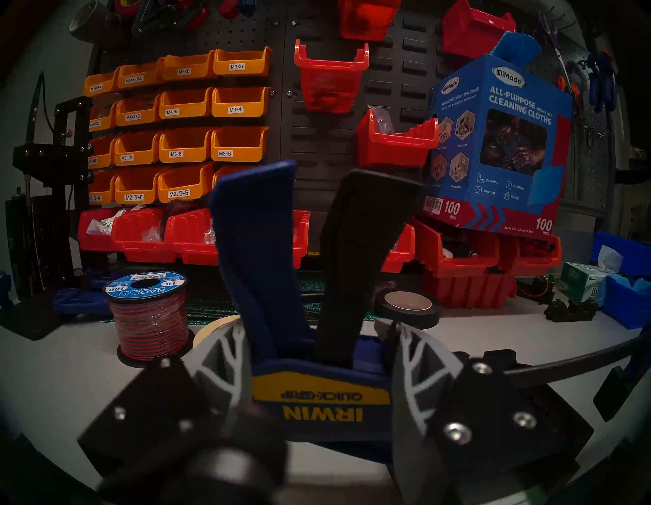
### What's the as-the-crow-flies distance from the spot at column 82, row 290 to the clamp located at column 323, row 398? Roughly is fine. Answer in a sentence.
The Euclidean distance from the spot at column 82, row 290 to the clamp located at column 323, row 398 measures 0.45 m.

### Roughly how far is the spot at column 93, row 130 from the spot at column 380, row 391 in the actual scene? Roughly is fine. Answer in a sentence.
A string stretched from the spot at column 93, row 130 to the spot at column 380, row 391 would measure 0.64 m.

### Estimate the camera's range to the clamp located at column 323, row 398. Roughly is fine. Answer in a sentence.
The distance from the camera to the clamp located at column 323, row 398 is 0.11 m.

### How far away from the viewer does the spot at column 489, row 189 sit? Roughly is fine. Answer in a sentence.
In this image, the depth of the spot at column 489, row 189 is roughly 0.31 m.

